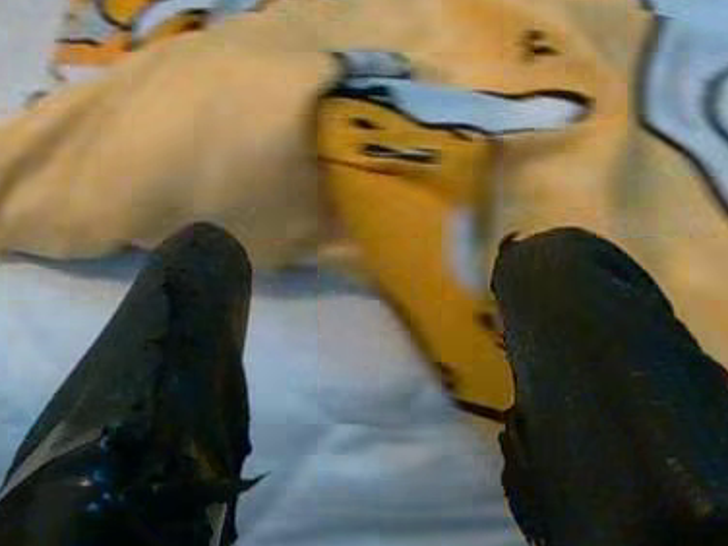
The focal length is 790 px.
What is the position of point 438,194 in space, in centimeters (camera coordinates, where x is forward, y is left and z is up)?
(31.7, -3.0, 3.2)

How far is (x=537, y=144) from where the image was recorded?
1.111 feet

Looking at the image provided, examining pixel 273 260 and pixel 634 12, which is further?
pixel 634 12

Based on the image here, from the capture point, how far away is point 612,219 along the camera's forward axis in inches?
12.52

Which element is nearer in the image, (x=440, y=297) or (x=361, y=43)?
(x=440, y=297)

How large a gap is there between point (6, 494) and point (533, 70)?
367mm

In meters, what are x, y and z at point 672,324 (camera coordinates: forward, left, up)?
(0.077, -0.029, -0.005)

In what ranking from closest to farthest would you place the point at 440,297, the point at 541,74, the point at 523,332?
the point at 523,332
the point at 440,297
the point at 541,74

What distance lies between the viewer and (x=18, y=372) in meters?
0.380

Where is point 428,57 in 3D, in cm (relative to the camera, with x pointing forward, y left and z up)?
(42.4, -3.5, 11.9)

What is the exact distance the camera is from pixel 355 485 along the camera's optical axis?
0.355 m

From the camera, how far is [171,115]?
36.8 centimetres

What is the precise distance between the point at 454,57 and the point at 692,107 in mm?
122

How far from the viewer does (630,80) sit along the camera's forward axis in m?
0.393

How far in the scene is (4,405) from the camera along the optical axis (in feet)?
1.231

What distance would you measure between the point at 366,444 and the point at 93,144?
0.199m

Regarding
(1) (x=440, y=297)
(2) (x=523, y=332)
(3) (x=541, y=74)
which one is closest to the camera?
(2) (x=523, y=332)

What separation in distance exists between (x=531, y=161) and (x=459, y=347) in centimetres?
8.6

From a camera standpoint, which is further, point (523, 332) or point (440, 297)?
point (440, 297)

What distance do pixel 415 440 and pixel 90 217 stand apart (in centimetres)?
18.8

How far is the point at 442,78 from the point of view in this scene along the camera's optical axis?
0.408 m

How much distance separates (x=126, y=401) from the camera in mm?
65

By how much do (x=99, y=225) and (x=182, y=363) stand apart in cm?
32.6
